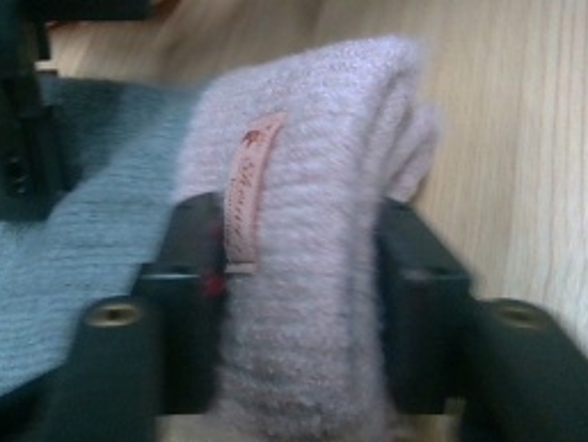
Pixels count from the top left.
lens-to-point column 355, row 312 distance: 8.4 centimeters
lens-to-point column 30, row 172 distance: 13.3 centimeters
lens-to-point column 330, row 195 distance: 8.9 centimeters
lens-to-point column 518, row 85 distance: 12.7 centimeters
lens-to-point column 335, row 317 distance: 8.3 centimeters
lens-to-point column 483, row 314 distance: 7.2 centimeters
